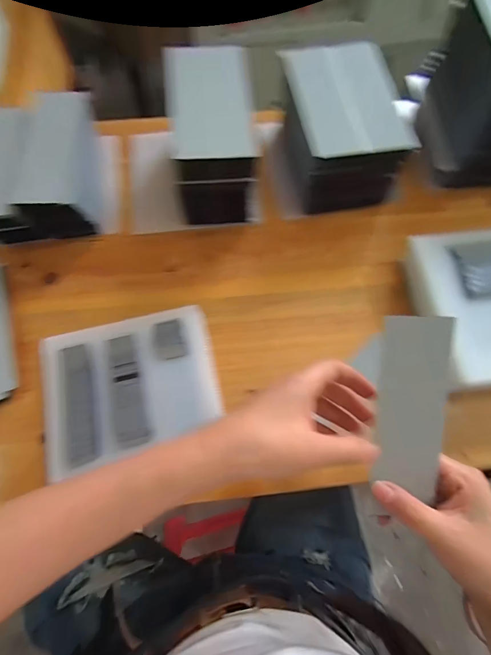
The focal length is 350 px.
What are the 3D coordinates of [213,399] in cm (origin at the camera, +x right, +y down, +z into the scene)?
(-3.2, 7.1, 34.8)

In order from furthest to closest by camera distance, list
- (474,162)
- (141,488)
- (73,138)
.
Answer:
1. (474,162)
2. (73,138)
3. (141,488)

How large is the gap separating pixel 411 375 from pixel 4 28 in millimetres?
718

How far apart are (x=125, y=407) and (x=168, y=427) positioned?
0.153ft

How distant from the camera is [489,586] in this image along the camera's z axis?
23.8 cm

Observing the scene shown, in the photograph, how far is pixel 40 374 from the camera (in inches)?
14.05

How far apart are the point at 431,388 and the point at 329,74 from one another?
360mm

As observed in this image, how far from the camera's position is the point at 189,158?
35.2cm

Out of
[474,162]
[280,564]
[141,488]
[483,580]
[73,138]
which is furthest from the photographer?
[280,564]

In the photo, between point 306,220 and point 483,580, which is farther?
point 306,220

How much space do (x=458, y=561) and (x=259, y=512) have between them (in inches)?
14.21

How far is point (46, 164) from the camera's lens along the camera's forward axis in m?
0.363

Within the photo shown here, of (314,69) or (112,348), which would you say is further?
(314,69)

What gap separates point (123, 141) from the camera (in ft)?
1.564

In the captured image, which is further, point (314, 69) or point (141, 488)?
point (314, 69)

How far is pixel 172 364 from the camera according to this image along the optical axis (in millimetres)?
356

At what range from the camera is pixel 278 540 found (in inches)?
20.36

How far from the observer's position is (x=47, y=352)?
0.357m

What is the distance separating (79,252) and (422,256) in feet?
1.266

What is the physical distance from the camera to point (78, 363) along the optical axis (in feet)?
1.146

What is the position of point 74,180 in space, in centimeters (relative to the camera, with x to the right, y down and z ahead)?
(-18.2, -15.7, 37.5)

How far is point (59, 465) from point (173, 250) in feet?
0.824

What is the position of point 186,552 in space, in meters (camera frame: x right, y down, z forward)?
(-0.161, 0.612, 0.960)
